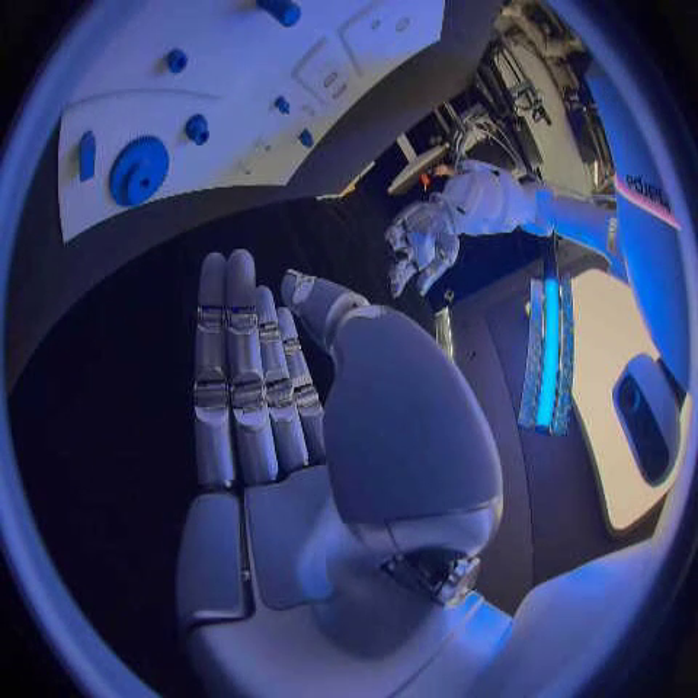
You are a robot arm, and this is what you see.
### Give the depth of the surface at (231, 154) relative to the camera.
18cm or so.

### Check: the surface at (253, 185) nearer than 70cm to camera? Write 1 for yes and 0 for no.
1

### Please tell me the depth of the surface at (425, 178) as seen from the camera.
I'd say 164cm.

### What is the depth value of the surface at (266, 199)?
The depth is 36cm.

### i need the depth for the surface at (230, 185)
About 23cm.

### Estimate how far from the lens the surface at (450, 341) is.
About 226cm from the camera.

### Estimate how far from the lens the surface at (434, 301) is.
Around 278cm.

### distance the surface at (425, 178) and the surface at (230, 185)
Approximately 213cm.

